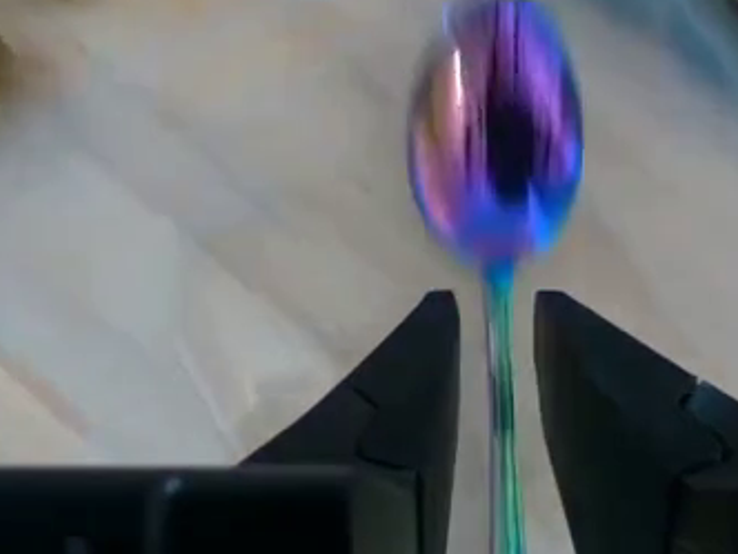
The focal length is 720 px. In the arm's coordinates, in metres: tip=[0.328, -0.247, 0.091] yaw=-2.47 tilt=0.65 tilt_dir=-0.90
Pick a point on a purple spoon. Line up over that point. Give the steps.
Purple spoon: at (496, 123)
Going straight down, the gripper lands at: (474, 357)
Gap right in the picture ≈ 0.002 m
Gap up in the picture ≈ 0.044 m
Picture right, in the arm's axes = (cos(yaw), sin(yaw)) = (cos(-2.47), sin(-2.47)) = (-0.783, -0.622)
Picture up, in the arm's axes = (-sin(yaw), cos(yaw)) = (0.622, -0.783)
Move = gap right × picture right + gap up × picture up = 0.002 × (-0.783, -0.622) + 0.044 × (0.622, -0.783) = (0.026, -0.036) m
Goal = tip + move = (0.328, -0.247) + (0.026, -0.036) = (0.354, -0.283) m
Length of the move = √(0.026² + (-0.036)²) = 0.044 m
Lined up before the move (within 0.02 m)? 0.044 ≥ 0.02, so no
